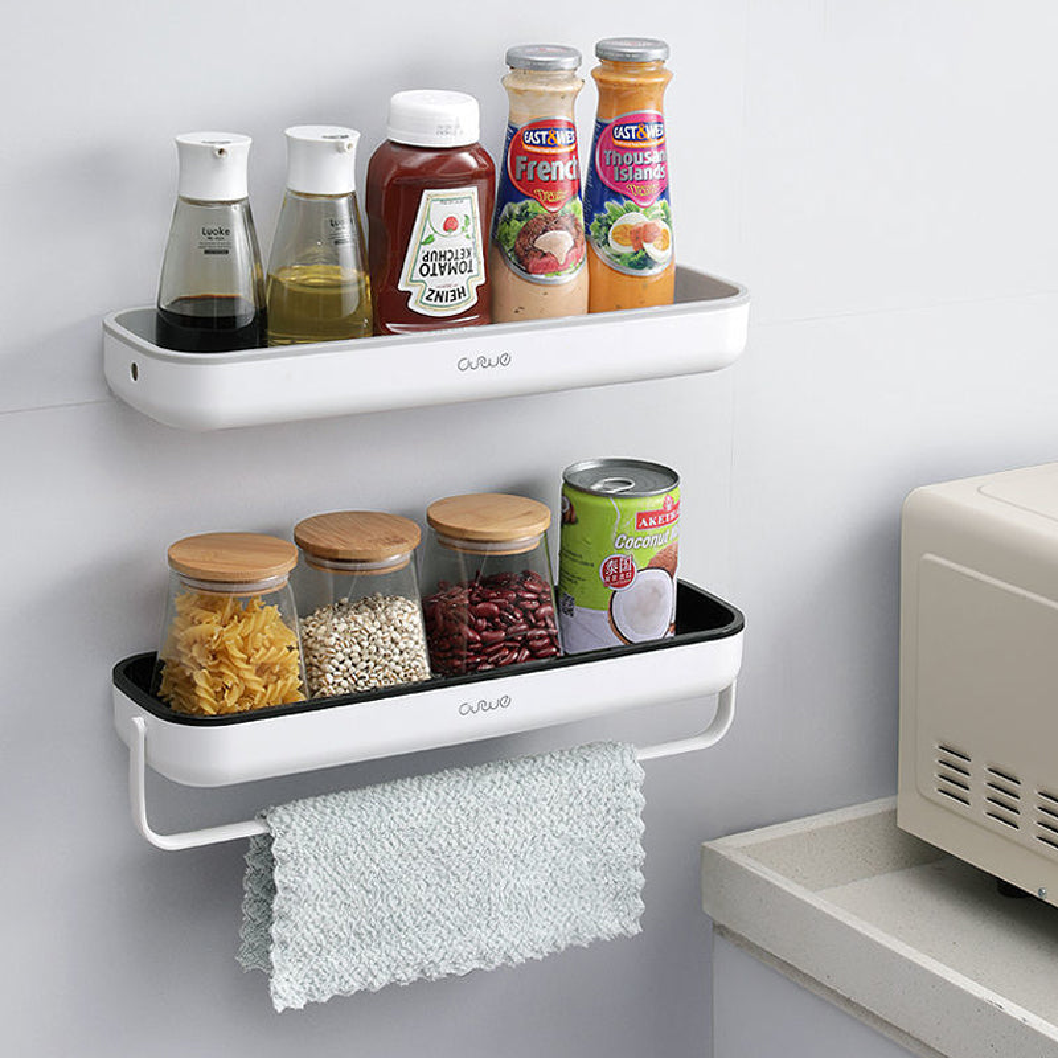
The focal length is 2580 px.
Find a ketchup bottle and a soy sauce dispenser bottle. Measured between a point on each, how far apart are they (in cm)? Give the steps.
Ketchup bottle: pixel (430, 217), depth ≈ 160.5 cm
Soy sauce dispenser bottle: pixel (210, 251), depth ≈ 157.2 cm
Gap in the image plane ≈ 13.5 cm
Depth gap = 160.5 − 157.2 = 3.3 cm
Straight-line distance = √(gap in the image plane² + depth gap²) = √(13.5² + 3.3²) = 13.9 cm
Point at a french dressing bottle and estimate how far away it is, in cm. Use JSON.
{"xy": [540, 192], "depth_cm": 164.5}
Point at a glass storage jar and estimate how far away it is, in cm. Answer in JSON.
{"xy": [359, 602], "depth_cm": 166.5}
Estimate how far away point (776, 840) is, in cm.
197.4
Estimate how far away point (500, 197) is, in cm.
166.4
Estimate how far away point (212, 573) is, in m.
1.602
